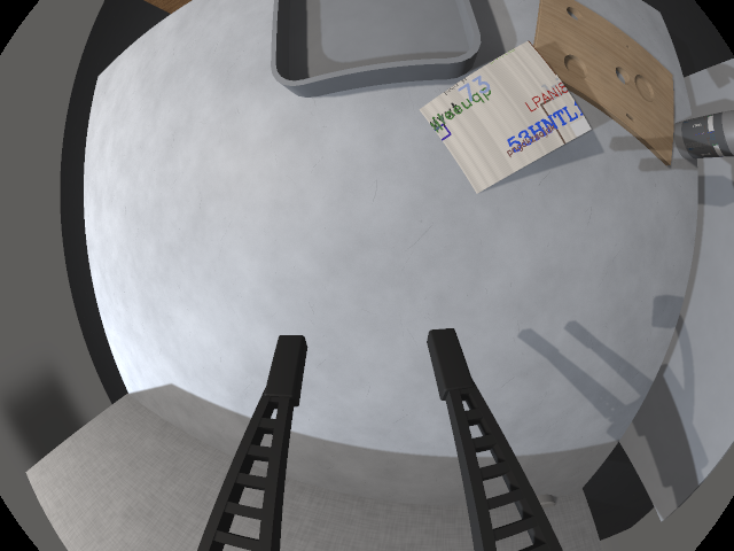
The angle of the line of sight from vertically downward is 19°.
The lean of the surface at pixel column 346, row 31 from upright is 90°.
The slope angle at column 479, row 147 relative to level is 18°.
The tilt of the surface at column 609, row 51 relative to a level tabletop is 0°.
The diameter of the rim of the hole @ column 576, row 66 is 3 centimeters.
